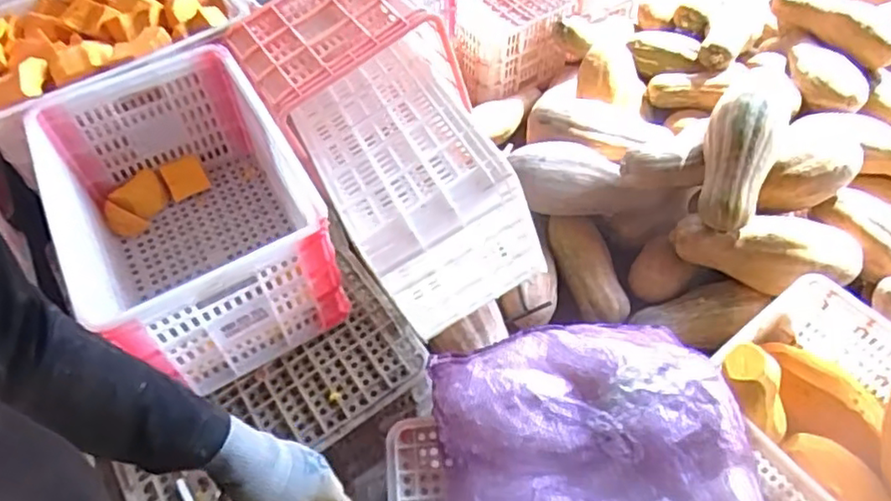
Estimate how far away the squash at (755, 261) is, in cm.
135.1
